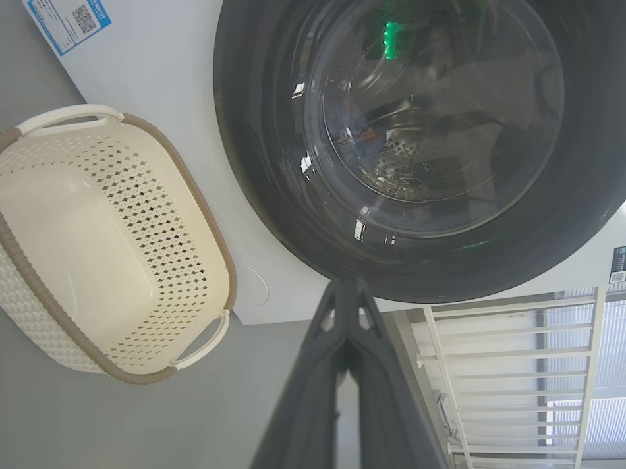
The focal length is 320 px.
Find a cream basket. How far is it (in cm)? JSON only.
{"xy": [91, 244], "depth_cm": 42.8}
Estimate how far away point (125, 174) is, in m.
0.438
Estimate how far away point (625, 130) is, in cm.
30.8
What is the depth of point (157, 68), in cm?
38.9
